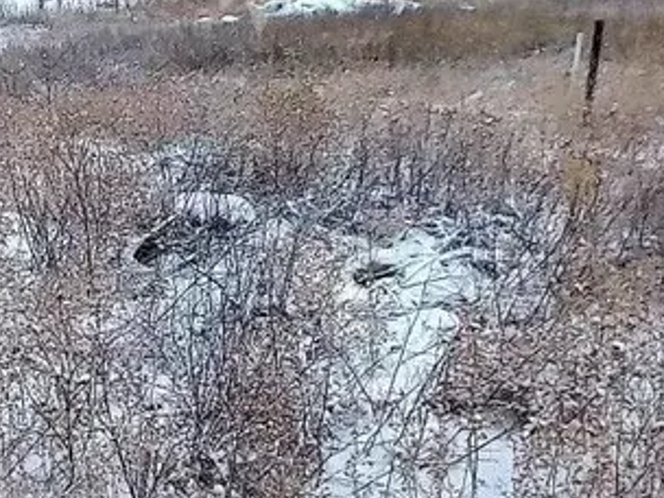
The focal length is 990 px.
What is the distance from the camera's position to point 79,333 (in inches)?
179

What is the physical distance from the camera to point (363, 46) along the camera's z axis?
13875mm

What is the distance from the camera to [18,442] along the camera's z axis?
3740 millimetres

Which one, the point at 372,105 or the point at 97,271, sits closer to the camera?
the point at 97,271

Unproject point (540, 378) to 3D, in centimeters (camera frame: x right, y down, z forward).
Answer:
(84, 57, 474)

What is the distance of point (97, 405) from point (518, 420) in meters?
1.76

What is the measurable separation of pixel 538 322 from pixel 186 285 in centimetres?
180

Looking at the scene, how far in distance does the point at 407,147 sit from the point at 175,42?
6.45 m

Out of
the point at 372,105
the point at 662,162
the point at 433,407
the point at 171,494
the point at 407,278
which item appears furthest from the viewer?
the point at 372,105

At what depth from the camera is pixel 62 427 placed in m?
3.86

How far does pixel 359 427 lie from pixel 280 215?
256 centimetres

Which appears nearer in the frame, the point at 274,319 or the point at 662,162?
the point at 274,319

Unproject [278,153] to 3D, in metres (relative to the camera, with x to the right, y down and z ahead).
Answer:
(-0.43, -0.70, 7.58)

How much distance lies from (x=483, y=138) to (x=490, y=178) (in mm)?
887

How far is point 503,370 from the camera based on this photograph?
4.77 metres

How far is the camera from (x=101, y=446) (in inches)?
151

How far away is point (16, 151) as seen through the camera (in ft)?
23.2

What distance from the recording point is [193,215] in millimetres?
6538

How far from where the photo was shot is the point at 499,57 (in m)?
14.2

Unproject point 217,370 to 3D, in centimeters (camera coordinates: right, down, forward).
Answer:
(-51, 53, 438)

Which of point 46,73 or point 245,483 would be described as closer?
point 245,483

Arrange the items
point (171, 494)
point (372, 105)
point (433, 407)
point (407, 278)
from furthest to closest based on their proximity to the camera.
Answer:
point (372, 105) > point (407, 278) > point (433, 407) > point (171, 494)

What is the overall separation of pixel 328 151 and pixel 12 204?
2.80 meters
